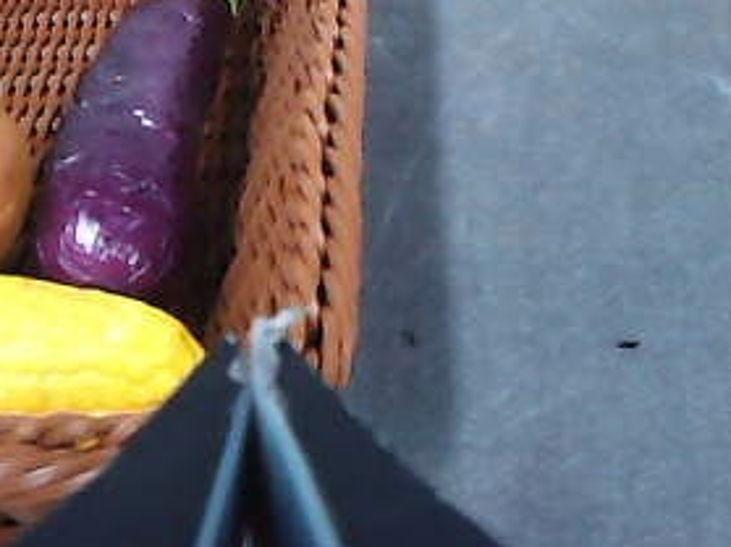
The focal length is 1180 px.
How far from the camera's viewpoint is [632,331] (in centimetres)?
29.8

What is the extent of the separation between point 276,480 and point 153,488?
0.056 feet

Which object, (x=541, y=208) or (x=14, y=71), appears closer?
(x=541, y=208)

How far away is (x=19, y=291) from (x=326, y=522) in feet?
0.535

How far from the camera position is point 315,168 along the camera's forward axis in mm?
245

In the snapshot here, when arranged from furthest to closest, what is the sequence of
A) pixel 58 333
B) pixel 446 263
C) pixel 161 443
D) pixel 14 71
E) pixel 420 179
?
pixel 14 71 > pixel 420 179 > pixel 446 263 > pixel 58 333 > pixel 161 443

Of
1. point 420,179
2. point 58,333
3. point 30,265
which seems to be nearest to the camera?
point 58,333

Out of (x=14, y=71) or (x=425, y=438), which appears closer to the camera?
(x=425, y=438)

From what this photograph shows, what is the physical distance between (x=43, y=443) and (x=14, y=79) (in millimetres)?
206

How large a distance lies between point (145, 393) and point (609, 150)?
6.97 inches

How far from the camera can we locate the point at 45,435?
0.626 feet

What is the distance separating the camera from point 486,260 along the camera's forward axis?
317 millimetres

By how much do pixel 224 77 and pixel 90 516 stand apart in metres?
0.282

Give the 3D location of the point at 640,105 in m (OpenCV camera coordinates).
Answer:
(0.084, -0.052, 0.368)

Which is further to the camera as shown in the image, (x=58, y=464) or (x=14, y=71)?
(x=14, y=71)

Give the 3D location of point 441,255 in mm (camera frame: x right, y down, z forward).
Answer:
(20, -5, 319)

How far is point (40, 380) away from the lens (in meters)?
0.225

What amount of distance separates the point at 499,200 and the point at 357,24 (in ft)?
0.239

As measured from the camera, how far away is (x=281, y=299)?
222mm

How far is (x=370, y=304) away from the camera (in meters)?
0.306

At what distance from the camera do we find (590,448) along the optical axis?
0.894 feet

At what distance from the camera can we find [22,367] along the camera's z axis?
0.739ft

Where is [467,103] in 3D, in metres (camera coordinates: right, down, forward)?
(0.032, -0.053, 0.371)
